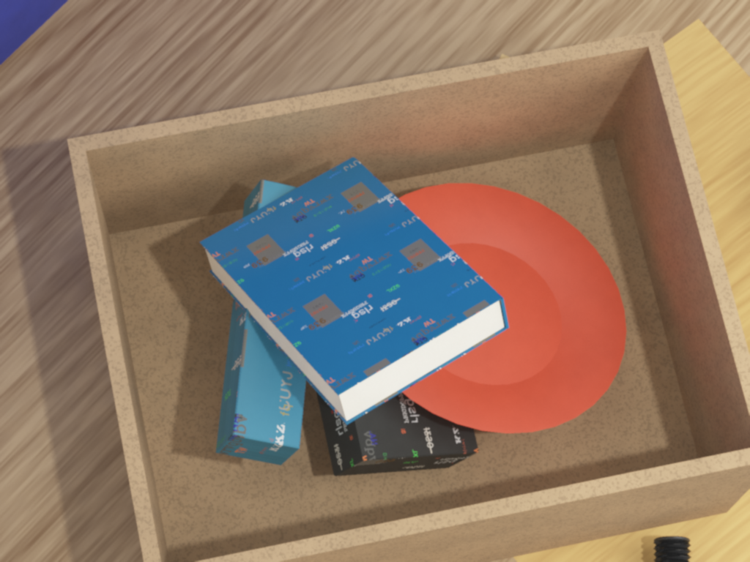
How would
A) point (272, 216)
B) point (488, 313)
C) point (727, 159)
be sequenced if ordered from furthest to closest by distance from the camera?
point (727, 159)
point (272, 216)
point (488, 313)

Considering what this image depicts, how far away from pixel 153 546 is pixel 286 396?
138mm

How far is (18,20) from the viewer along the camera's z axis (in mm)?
1524

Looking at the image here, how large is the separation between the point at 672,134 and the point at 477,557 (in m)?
0.316

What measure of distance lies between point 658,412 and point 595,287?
10.0 centimetres

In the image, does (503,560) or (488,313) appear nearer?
(488,313)

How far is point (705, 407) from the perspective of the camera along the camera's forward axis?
1423 mm

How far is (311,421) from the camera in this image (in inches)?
58.01

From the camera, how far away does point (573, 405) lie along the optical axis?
1.419 meters

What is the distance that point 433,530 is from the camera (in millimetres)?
1286

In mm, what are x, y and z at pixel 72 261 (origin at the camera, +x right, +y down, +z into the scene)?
(-219, -14, 1508)

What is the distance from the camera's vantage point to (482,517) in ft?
4.220

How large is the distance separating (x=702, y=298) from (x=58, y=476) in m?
0.465

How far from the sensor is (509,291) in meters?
1.469

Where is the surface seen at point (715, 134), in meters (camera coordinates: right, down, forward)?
(0.255, -0.110, 1.553)

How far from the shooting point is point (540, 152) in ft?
5.054

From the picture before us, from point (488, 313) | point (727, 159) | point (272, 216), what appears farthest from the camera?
point (727, 159)

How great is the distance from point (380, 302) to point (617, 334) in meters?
0.227

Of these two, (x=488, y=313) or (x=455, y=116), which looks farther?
(x=455, y=116)

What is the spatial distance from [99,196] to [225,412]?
0.189m

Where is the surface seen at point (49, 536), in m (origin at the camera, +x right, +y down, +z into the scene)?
(-0.226, 0.178, 1.446)

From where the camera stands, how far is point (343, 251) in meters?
1.346
